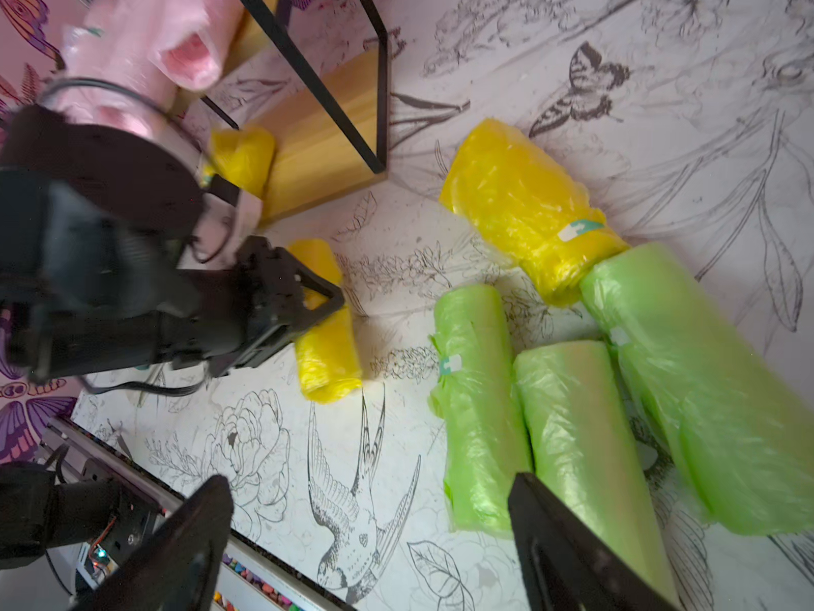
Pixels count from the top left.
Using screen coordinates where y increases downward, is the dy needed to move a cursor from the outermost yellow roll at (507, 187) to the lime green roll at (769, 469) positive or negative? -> positive
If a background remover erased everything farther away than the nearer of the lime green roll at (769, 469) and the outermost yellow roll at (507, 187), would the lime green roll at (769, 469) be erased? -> no
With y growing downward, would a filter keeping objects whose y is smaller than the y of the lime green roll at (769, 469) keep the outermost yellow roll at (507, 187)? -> yes
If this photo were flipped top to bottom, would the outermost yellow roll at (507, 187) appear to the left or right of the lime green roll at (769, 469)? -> left
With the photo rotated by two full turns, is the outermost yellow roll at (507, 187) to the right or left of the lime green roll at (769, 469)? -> left
